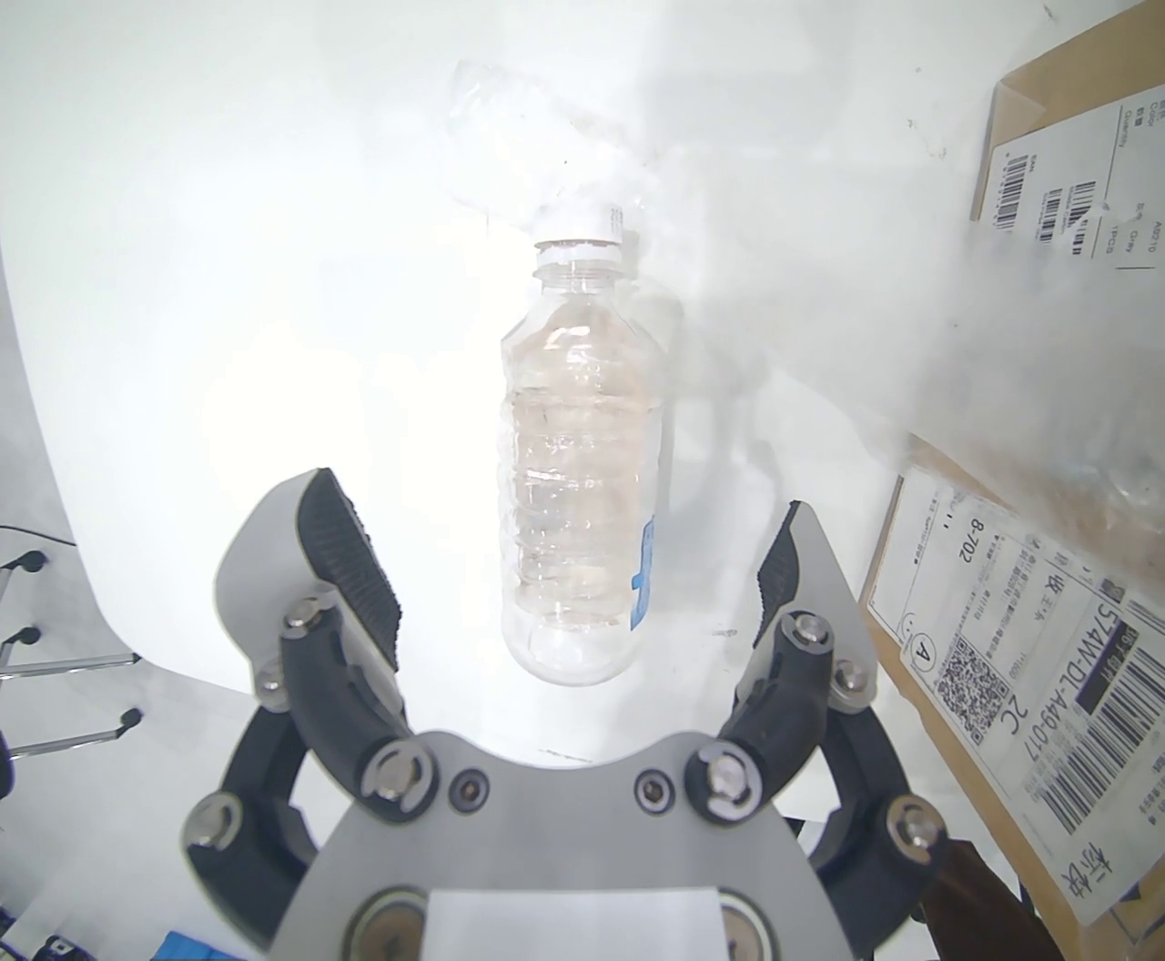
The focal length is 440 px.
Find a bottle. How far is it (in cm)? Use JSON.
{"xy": [584, 371], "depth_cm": 13.6}
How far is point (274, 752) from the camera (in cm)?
7.5
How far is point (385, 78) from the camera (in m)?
0.160
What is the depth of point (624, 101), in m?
0.154
